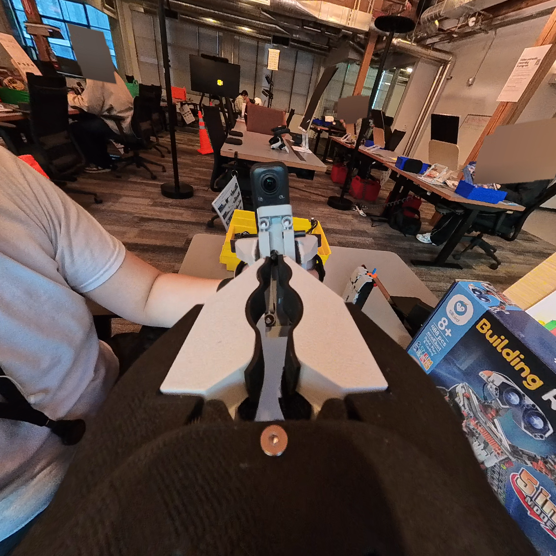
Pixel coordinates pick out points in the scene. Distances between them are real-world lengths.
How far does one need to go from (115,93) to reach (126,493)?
11.838 feet

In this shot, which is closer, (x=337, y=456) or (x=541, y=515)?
(x=337, y=456)

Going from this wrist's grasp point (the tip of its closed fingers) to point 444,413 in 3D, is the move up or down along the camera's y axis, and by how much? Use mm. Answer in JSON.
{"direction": "down", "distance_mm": 47}

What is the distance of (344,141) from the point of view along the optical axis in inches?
164.83

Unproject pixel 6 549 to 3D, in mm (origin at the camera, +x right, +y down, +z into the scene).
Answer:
(-342, 341, 294)

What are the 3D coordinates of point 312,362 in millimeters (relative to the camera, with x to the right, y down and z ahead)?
(10, 26, 71)

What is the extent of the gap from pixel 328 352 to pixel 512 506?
1.296ft

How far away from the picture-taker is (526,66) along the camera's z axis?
2.356m

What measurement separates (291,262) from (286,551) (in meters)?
0.100

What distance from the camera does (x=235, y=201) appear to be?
68.89 inches

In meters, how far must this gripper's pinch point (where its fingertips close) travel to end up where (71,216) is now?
0.346

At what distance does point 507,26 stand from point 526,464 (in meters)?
7.516

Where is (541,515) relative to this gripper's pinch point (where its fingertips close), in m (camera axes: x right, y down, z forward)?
(0.273, 0.258, 0.087)

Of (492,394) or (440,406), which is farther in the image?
(492,394)

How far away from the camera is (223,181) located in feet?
7.013

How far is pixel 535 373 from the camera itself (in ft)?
0.834

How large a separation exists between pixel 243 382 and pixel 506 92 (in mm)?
4043

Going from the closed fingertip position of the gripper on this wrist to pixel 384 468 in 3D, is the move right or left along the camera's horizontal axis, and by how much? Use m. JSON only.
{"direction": "right", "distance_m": 0.023}

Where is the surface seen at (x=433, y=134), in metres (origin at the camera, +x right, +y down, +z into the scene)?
(1.435, -1.328, 2.158)

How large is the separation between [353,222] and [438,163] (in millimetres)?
1066

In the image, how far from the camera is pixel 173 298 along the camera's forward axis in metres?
0.412

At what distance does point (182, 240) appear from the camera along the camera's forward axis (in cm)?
207.0

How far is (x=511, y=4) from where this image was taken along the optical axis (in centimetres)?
414.3

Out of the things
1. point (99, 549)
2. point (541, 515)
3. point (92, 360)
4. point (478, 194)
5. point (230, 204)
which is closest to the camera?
point (99, 549)

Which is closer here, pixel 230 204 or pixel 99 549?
pixel 99 549

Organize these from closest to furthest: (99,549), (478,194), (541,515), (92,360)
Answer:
(99,549)
(541,515)
(92,360)
(478,194)

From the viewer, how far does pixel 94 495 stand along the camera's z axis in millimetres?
43
